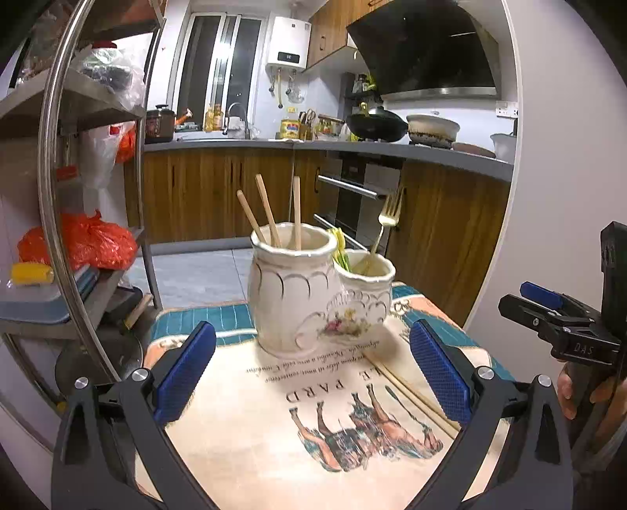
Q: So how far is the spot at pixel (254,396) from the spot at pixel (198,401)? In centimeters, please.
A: 5.6 cm
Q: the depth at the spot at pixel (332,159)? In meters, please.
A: 1.114 m
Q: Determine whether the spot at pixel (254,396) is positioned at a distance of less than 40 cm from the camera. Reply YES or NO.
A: YES
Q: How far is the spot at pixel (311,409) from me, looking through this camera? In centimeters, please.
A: 19.6 cm
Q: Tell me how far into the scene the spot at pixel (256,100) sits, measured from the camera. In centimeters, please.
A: 176.1 cm
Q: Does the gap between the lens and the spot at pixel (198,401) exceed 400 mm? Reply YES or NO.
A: NO
